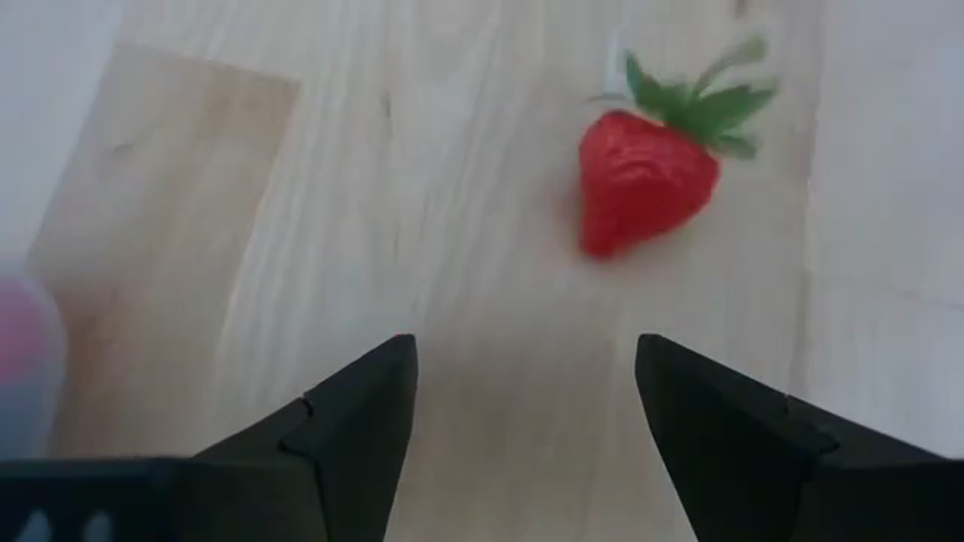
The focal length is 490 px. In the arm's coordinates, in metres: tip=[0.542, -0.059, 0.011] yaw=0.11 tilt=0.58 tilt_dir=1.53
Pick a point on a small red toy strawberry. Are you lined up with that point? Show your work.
Small red toy strawberry: pixel (648, 163)
Going straight down, the gripper lands at: (526, 361)
Offset right in the image ≈ 0.025 m
Offset up in the image ≈ 0.043 m
Image right, in the arm's axes = (cos(yaw), sin(yaw)) = (cos(0.11), sin(0.11)) = (0.994, 0.110)
Image up, in the arm's axes = (-sin(yaw), cos(yaw)) = (-0.110, 0.994)
Move = offset right * image right + offset up * image up = 0.025 * (0.994, 0.110) + 0.043 * (-0.110, 0.994) = (0.020, 0.045) m
New position = tip + move = (0.542, -0.059) + (0.020, 0.045) = (0.562, -0.014) m
Length of the move = sqrt(0.020^2 + 0.045^2) = 0.049 m
Lined up (within 0.02 m)? 0.049 >= 0.02, so no
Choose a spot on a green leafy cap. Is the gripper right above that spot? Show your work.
Green leafy cap: pixel (701, 112)
Going straight down, the gripper lands at: (526, 361)
Offset right in the image ≈ 0.048 m
Offset up in the image ≈ 0.066 m
Image right, in the arm's axes = (cos(yaw), sin(yaw)) = (cos(0.11), sin(0.11)) = (0.994, 0.110)
Image up, in the arm's axes = (-sin(yaw), cos(yaw)) = (-0.110, 0.994)
Move = offset right * image right + offset up * image up = 0.048 * (0.994, 0.110) + 0.066 * (-0.110, 0.994) = (0.040, 0.071) m
New position = tip + move = (0.542, -0.059) + (0.040, 0.071) = (0.582, 0.012) m
Length of the move = sqrt(0.040^2 + 0.071^2) = 0.081 m
Lined up (within 0.02 m)? 0.081 >= 0.02, so no
